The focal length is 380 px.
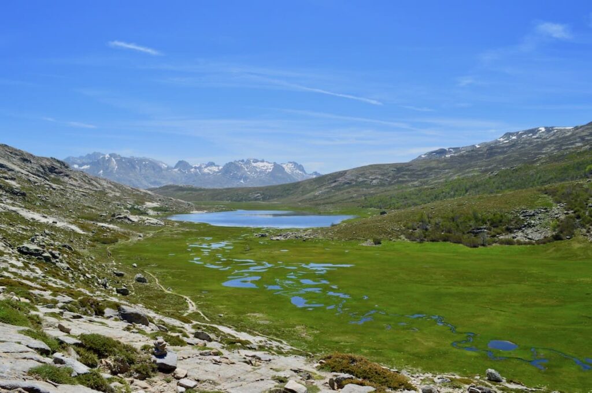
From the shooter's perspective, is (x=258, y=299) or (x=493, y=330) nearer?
(x=493, y=330)

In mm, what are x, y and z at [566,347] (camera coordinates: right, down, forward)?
(35148, 19623, 49500)

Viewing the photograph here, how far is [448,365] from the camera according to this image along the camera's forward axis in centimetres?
4384

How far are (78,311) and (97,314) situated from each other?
2.32 meters

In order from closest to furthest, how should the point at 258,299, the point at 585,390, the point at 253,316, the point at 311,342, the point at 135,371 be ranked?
the point at 135,371 < the point at 585,390 < the point at 311,342 < the point at 253,316 < the point at 258,299

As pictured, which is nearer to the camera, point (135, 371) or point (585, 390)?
point (135, 371)

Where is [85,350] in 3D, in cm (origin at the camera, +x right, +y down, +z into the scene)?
(-1371, 1004, 2477)

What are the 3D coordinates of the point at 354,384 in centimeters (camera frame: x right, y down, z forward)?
(434, 1394, 2816)

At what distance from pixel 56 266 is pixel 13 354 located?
49.4 meters

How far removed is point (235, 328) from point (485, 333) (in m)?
36.4

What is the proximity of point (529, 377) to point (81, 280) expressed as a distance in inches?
2561

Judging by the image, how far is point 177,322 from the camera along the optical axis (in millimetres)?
45844

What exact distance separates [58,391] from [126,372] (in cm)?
730

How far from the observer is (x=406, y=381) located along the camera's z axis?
31578mm

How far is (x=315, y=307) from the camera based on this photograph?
7081 cm

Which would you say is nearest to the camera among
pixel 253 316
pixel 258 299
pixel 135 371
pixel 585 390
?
pixel 135 371

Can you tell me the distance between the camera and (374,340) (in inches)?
2085

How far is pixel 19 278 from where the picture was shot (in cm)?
4650

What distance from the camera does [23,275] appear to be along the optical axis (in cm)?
4969

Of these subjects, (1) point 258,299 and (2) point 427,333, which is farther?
(1) point 258,299

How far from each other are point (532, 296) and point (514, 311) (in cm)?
1259

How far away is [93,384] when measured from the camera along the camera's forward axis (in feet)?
67.1

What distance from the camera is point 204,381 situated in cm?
2592
